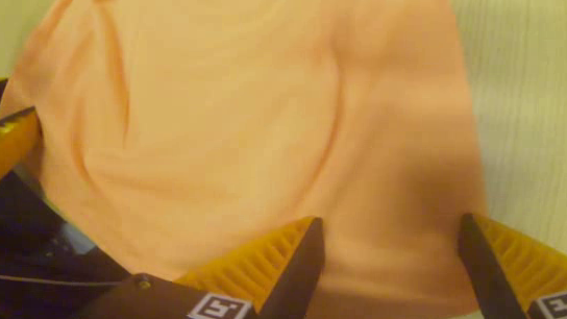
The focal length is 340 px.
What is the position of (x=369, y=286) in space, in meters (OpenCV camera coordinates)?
(0.033, 0.067, 0.140)

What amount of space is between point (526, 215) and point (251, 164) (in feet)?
0.407

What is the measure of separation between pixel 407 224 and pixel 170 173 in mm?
111

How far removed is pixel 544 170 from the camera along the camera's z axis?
0.114m

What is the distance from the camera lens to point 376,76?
0.442 ft

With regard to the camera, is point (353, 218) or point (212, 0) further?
point (212, 0)

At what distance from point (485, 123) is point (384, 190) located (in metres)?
0.055

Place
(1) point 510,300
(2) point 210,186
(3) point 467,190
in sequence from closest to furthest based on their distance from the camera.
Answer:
1. (1) point 510,300
2. (3) point 467,190
3. (2) point 210,186

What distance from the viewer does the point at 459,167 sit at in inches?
5.02

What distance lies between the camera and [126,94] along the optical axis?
17.0 cm

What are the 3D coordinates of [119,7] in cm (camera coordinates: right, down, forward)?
(-11.6, -9.7, 18.0)

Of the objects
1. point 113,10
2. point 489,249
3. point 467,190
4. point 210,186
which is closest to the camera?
point 489,249

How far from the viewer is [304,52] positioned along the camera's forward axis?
144 millimetres

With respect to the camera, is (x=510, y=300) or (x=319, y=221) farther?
(x=319, y=221)

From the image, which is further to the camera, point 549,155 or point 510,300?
point 549,155

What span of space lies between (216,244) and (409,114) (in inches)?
4.39

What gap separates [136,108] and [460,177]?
163mm

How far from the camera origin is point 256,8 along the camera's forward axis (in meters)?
0.153

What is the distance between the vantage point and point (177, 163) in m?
0.158

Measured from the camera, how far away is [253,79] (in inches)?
5.92

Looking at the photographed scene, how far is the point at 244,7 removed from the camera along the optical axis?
0.155m

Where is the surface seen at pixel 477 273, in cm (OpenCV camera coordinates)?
(7.0, 5.6, 11.0)

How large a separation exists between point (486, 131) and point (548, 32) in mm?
70
